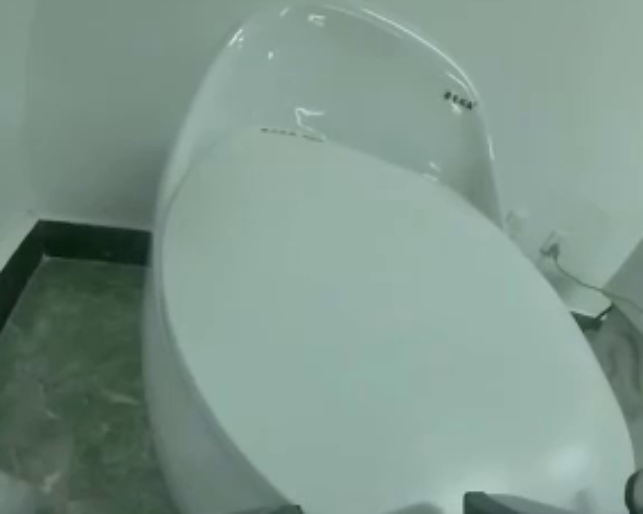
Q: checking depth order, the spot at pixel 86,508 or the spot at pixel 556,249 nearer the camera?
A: The spot at pixel 86,508.
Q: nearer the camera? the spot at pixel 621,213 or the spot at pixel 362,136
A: The spot at pixel 362,136.
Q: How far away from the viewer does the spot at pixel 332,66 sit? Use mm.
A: 388mm.
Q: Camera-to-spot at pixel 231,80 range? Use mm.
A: 338mm.
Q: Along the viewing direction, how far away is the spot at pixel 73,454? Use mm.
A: 404mm.
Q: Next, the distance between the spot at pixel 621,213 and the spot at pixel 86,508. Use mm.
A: 1686mm.
